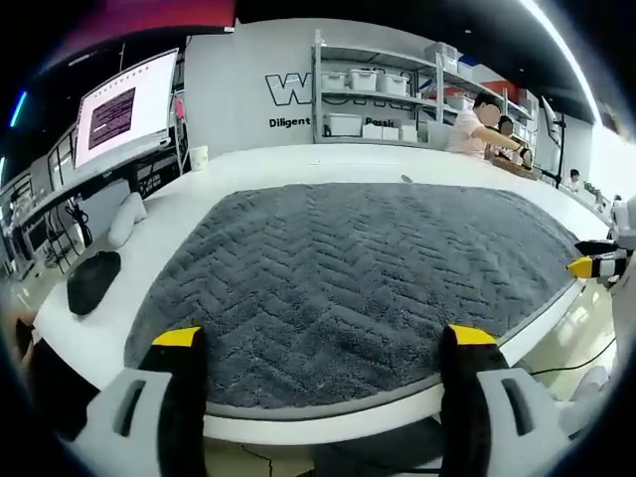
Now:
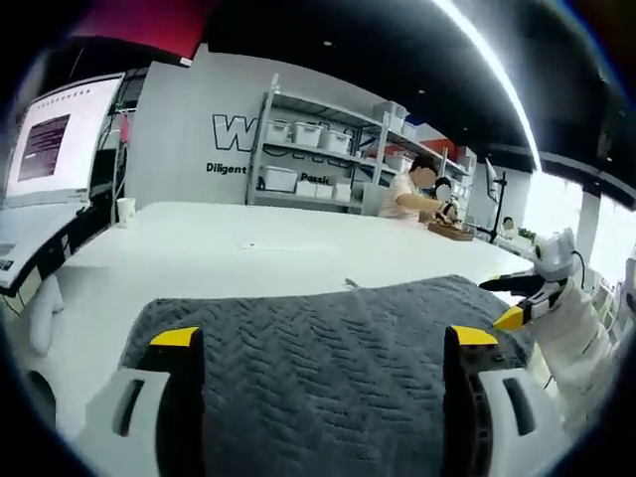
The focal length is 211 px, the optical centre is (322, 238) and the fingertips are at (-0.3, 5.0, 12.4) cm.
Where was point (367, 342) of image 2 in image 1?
[414, 208]
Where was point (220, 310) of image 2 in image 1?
[285, 191]
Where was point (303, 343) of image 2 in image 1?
[356, 203]
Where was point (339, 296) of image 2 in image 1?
[394, 184]
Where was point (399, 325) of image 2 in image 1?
[448, 205]
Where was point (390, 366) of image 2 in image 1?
[433, 223]
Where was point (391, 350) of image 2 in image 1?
[436, 215]
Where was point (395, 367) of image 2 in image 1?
[438, 225]
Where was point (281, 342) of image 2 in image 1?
[338, 202]
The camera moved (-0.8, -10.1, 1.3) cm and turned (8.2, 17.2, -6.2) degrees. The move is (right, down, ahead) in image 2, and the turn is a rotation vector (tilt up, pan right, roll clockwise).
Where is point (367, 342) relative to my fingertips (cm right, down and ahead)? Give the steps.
Same point in image 1: (414, 208)
Lens distortion: too large to triangulate
Depth by eye ≈ 23.9 cm
Right of the camera ≈ 5.7 cm
Down from the camera ≈ 13.1 cm
Offset = (right, down, depth) - fingertips = (5.7, 13.1, 23.9) - (-0.3, 5.0, 12.4) = (6.0, 8.1, 11.5) cm
Would the fingertips close on that exact spot? no
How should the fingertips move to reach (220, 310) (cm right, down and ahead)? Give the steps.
Same point in image 1: (285, 191)
Lens distortion: too large to triangulate
Depth by eye ≈ 23.9 cm
Right of the camera ≈ -13.3 cm
Down from the camera ≈ 9.4 cm
Offset = (right, down, depth) - fingertips = (-13.3, 9.4, 23.9) - (-0.3, 5.0, 12.4) = (-13.0, 4.4, 11.5) cm
Would the fingertips close on that exact spot? no
